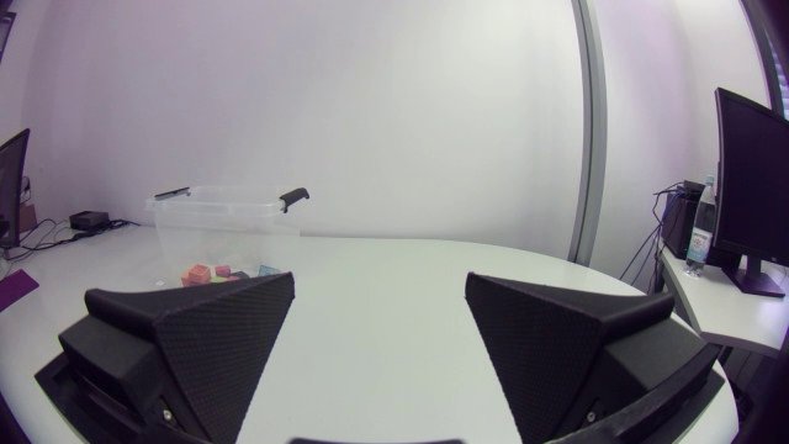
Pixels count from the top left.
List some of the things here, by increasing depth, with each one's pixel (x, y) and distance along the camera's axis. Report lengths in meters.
- clear plastic storage box: [206, 233], 0.376 m
- red block: [199, 274], 0.400 m

